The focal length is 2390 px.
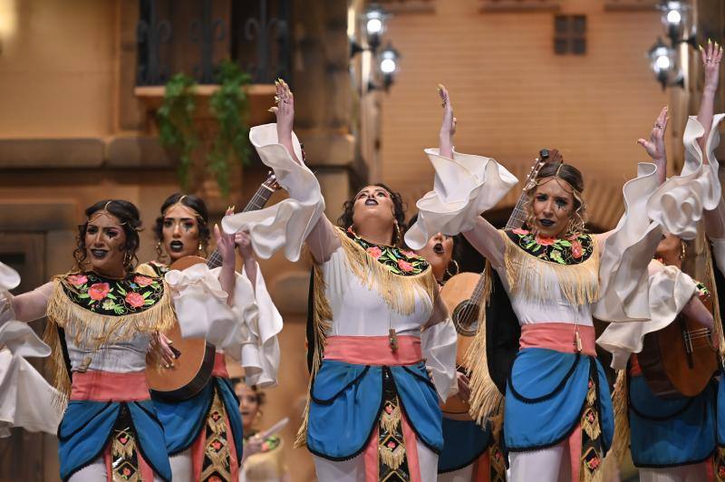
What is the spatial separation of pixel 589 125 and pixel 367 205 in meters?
12.9

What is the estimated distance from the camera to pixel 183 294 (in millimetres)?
8777

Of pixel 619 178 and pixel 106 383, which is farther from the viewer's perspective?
pixel 619 178

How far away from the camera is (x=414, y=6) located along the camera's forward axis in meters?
22.5

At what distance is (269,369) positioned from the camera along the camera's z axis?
9396 millimetres

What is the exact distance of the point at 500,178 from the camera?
29.3ft

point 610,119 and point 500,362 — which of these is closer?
point 500,362

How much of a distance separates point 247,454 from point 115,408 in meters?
4.28

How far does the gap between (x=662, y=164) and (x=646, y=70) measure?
1334 cm

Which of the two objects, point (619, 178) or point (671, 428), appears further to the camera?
point (619, 178)

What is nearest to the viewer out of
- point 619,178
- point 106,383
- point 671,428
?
point 106,383

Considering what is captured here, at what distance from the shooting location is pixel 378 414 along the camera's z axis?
862cm

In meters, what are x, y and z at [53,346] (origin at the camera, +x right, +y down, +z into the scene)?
(-1.17, 0.40, 9.06)

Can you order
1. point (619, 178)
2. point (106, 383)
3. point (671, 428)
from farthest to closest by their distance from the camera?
1. point (619, 178)
2. point (671, 428)
3. point (106, 383)

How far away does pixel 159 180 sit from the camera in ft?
50.7

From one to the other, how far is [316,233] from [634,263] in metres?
1.21

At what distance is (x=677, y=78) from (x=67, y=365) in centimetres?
1110

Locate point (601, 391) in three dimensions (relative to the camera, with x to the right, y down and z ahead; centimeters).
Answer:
(90, 57, 904)

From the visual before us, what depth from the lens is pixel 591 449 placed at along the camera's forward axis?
348 inches

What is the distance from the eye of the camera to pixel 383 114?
22377mm

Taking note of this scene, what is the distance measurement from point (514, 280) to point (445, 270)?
2162 millimetres

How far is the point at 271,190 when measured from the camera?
9.48 meters

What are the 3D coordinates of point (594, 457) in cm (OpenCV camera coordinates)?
(86, 80, 885)
